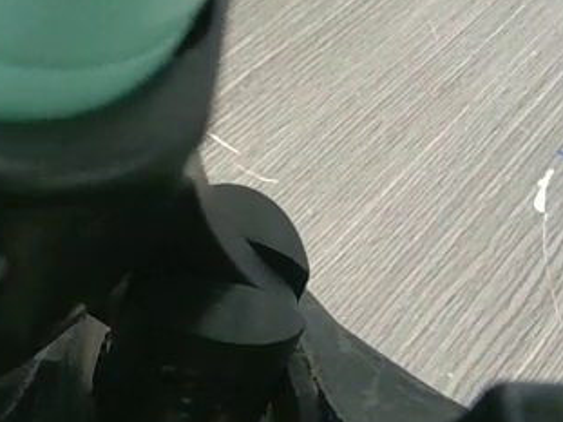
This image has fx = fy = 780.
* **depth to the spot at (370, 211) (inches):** 13.3
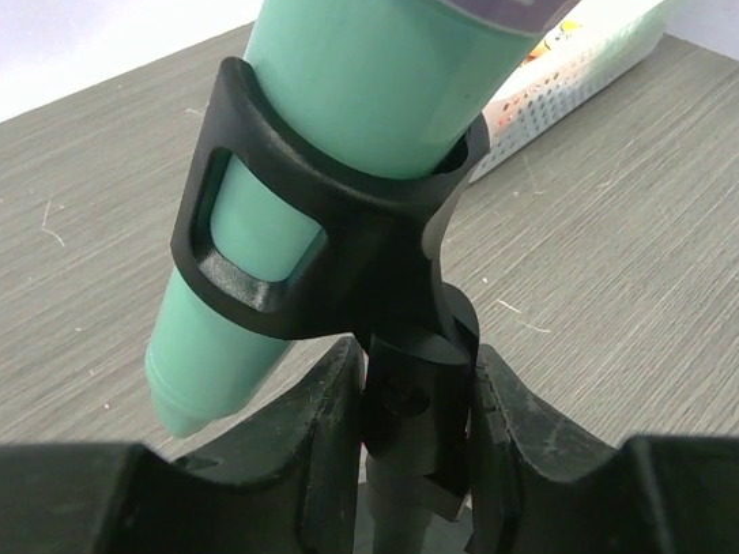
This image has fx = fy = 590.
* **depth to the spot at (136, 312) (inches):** 14.7
